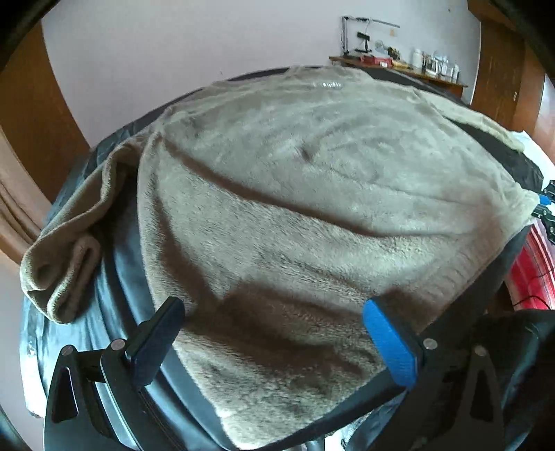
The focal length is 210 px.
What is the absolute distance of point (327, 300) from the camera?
117 mm

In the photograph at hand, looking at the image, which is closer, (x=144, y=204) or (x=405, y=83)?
(x=144, y=204)

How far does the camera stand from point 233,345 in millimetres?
103

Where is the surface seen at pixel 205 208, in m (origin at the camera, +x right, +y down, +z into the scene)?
(-0.057, -0.023, 0.166)

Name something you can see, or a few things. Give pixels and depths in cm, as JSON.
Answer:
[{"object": "fleece sweater", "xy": [313, 207], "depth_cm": 16.5}]

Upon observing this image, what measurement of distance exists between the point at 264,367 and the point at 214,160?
0.20 meters

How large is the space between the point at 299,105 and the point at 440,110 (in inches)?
11.98

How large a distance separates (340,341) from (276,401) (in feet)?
0.15

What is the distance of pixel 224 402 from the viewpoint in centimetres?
8.4

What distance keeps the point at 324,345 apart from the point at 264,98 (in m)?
0.36

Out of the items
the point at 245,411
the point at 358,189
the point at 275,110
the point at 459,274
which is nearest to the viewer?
the point at 245,411

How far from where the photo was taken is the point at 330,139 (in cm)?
21.8

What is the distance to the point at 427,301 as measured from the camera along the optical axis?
10.7 cm

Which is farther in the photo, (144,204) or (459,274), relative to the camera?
(144,204)

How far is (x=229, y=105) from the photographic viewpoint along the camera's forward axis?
30.1cm

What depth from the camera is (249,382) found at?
8.9 cm

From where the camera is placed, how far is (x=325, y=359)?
3.78 inches

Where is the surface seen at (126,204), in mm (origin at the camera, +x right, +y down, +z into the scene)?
(-189, -40, 220)
